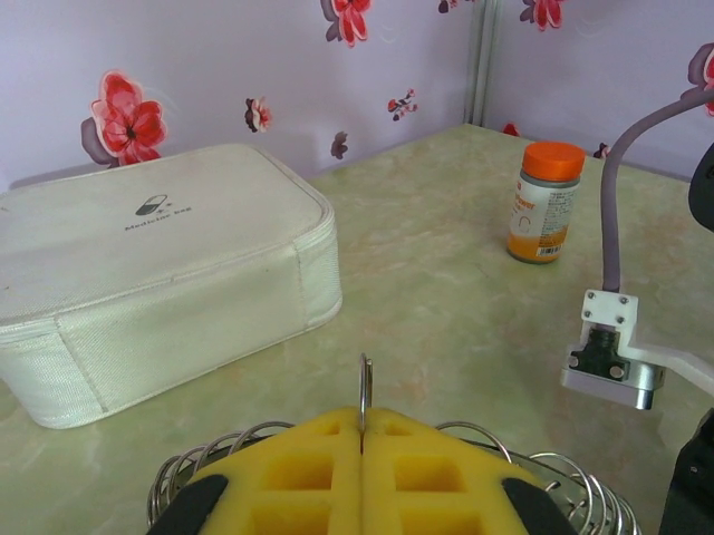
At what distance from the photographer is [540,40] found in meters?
0.70

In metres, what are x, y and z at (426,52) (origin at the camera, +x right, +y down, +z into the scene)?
(0.113, -0.347, 0.705)

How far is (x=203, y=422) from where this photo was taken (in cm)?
29.9

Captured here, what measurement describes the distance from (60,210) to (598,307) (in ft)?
1.32

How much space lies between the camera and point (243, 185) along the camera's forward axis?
15.39 inches

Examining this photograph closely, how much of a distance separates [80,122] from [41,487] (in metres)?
0.34

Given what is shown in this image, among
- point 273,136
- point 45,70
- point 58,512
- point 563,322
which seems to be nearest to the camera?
point 58,512

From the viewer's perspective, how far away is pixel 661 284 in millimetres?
404

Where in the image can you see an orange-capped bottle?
[547,206]

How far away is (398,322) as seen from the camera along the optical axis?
0.37 metres

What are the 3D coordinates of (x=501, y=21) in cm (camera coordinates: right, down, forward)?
(24.4, -41.6, 73.6)

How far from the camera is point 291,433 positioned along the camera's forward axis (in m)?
0.08

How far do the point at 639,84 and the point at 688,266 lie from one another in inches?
13.29

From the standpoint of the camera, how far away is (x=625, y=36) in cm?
61.3

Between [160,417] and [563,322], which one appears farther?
[563,322]

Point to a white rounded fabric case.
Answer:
[156, 268]

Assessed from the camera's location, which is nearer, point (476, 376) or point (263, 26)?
point (476, 376)

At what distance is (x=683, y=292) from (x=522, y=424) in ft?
0.75

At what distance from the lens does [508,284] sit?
1.352 ft
